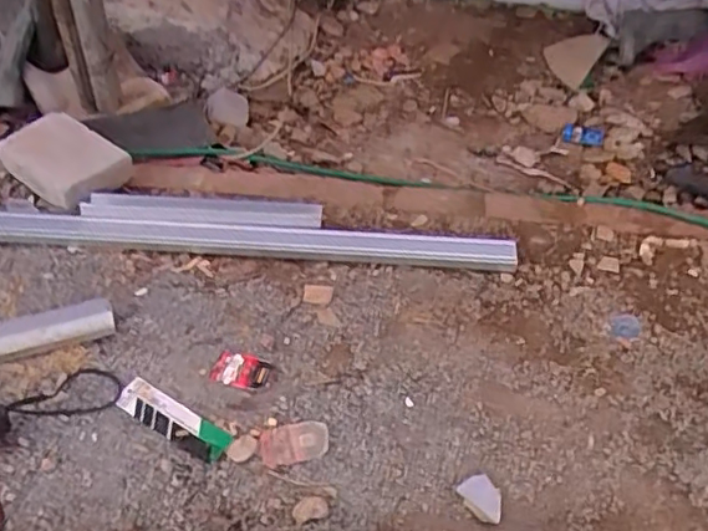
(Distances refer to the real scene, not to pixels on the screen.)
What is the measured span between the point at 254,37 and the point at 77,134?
595 mm

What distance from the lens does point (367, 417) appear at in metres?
1.35

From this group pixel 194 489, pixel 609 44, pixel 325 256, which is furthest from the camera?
pixel 609 44

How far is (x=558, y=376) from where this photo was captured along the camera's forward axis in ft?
4.77

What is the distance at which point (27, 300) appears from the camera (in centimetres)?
146.6

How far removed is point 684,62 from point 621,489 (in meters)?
1.66

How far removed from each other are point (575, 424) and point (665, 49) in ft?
5.23

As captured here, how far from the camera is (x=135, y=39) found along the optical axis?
1872 millimetres

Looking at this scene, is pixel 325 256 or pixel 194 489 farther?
pixel 325 256

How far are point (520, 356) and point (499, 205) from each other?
0.43 m

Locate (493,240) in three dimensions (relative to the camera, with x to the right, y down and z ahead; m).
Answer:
(0.329, -0.059, 1.629)

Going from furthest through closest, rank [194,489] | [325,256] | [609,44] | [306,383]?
[609,44], [325,256], [306,383], [194,489]

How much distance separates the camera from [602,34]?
2.31 metres

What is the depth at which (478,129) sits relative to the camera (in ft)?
6.75

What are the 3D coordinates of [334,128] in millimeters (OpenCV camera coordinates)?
(-56, -384, 1945)

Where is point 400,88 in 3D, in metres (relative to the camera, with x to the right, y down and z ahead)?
(0.138, -0.528, 2.071)

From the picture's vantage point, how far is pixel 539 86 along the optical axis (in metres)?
2.20

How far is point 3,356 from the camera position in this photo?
136.4 centimetres

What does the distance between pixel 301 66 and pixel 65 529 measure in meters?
1.36

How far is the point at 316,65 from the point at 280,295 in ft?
2.74

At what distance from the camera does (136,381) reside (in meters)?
1.35

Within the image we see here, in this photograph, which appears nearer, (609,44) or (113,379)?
(113,379)
